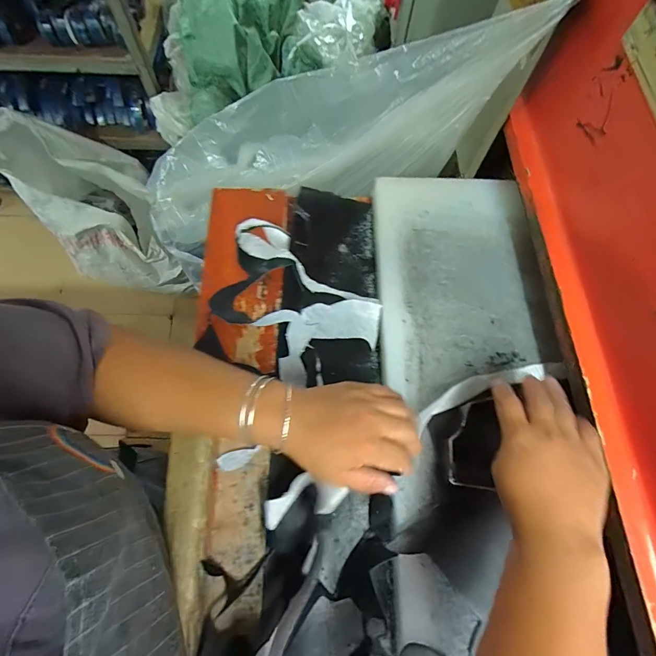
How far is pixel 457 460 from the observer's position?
1.256ft

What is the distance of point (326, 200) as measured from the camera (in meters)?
0.528

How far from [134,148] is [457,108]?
3.864 ft

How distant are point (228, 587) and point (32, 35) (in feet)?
4.314

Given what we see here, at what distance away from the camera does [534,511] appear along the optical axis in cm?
27.7

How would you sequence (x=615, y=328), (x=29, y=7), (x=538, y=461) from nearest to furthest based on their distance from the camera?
(x=538, y=461) → (x=615, y=328) → (x=29, y=7)

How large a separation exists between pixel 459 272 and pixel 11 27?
123.8 cm

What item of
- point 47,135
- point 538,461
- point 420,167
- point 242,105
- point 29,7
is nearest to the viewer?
point 538,461

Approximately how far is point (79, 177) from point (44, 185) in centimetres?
10.2

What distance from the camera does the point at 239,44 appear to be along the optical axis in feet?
3.001

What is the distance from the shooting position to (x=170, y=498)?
1.181 ft

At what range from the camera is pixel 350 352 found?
1.580 feet

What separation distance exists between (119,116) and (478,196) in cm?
126.2

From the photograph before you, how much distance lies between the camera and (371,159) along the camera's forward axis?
54.6 cm

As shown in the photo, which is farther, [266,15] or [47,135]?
[47,135]

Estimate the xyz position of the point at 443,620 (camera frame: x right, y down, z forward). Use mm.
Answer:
(113, 286, 352)

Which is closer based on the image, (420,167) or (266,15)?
(420,167)

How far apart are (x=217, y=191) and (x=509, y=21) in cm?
41.7

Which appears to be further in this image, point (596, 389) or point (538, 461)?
point (596, 389)

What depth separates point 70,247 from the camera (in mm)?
1158

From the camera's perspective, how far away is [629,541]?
0.322 meters

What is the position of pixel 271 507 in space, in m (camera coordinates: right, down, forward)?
(-0.055, 0.174, 0.350)

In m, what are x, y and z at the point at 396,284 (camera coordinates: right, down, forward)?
(0.092, -0.058, 0.483)
